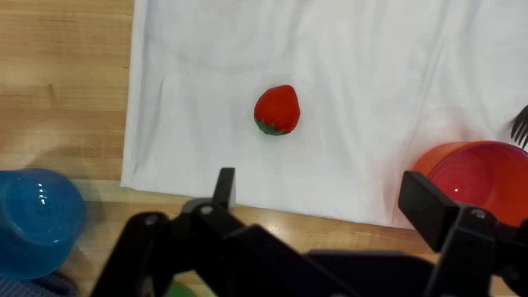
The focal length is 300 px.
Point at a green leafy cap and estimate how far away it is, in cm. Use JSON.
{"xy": [269, 128], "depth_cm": 29.5}
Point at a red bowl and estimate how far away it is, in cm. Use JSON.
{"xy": [462, 182], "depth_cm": 33.8}
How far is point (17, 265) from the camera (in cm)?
33.7
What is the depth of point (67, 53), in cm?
31.2
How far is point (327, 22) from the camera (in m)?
0.301
